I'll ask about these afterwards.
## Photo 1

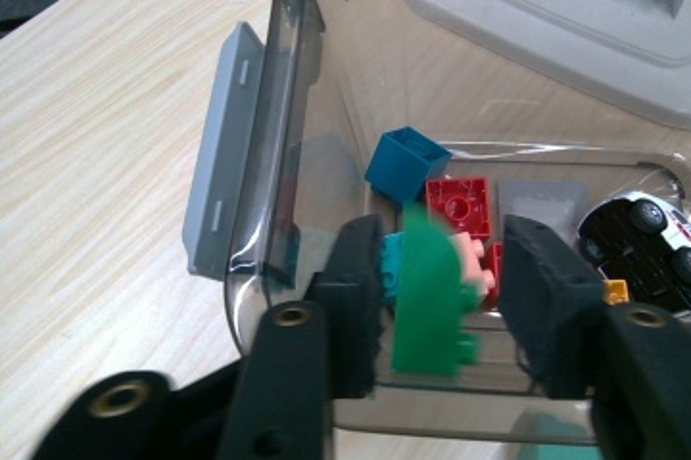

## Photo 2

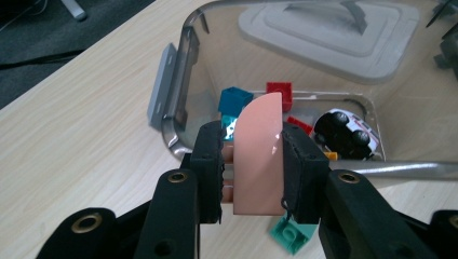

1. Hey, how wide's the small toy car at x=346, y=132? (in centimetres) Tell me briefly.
The real-world width of the small toy car at x=346, y=132 is close to 4.4 cm.
